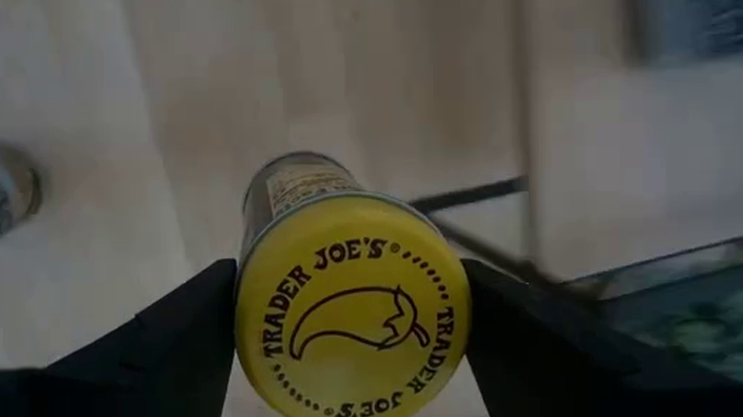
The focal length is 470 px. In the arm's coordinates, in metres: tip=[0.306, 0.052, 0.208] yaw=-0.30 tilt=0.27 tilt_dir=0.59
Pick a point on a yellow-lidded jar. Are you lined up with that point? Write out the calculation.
Yellow-lidded jar: at (353, 310)
Going straight down, the gripper lands at: (348, 278)
Gap right in the picture ≈ -0.004 m
Gap up in the picture ≈ 0.001 m
Picture right, in the arm's axes = (cos(yaw), sin(yaw)) = (cos(-0.30), sin(-0.30)) = (0.955, -0.296)
Picture up, in the arm's axes = (-sin(yaw), cos(yaw)) = (0.296, 0.955)
Move = gap right × picture right + gap up × picture up = -0.004 × (0.955, -0.296) + 0.001 × (0.296, 0.955) = (-0.004, 0.002) m
New position = tip + move = (0.306, 0.052) + (-0.004, 0.002) = (0.302, 0.054) m
Distance to move = √((-0.004)² + 0.002²) = 0.004 m
Lined up (within 0.02 m)? 0.004 < 0.02, so yes
